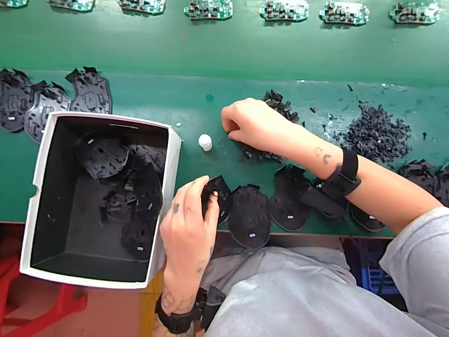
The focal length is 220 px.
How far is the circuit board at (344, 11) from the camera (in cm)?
45.9
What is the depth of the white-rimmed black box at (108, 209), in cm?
36.9
